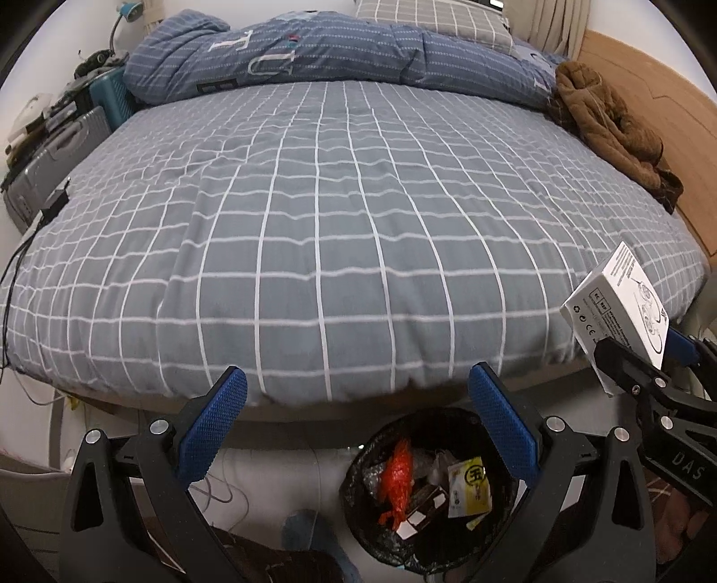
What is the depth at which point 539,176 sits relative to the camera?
34.6cm

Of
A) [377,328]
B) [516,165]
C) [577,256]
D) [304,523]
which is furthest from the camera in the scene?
[304,523]

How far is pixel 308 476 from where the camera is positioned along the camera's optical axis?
538 mm

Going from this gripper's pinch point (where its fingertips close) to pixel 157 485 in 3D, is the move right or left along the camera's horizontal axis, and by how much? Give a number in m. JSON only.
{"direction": "left", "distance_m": 0.048}

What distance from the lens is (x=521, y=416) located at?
7.0cm

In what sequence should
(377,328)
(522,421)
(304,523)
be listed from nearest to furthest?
(522,421), (377,328), (304,523)

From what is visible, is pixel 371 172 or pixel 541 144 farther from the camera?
pixel 541 144

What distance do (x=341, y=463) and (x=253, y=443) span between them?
0.220m

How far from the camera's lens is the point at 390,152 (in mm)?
331

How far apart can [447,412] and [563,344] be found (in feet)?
0.766

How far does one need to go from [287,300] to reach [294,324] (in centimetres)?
1.9

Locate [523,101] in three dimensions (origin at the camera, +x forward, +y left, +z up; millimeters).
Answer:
(701, -630, 727)

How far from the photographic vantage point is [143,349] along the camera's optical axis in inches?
7.01

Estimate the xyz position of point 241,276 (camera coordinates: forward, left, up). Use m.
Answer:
(0.197, 0.087, 0.014)

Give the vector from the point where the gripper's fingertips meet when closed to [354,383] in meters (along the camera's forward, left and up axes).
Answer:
(0.062, 0.001, -0.029)

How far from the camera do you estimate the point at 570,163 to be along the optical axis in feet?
1.350

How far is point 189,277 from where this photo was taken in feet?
0.637

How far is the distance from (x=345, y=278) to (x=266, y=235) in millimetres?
80

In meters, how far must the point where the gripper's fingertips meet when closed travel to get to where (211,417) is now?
0.072

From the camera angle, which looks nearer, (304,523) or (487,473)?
(487,473)

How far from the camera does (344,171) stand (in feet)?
0.982

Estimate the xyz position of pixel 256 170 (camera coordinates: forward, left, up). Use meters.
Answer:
(0.287, 0.117, 0.146)

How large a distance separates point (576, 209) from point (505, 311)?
28.1 cm

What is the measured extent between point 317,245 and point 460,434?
0.403 meters

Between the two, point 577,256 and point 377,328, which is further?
point 577,256

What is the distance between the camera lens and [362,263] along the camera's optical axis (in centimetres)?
20.8

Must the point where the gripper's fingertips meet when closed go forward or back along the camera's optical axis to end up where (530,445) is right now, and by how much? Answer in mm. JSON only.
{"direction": "back", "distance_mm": 71}
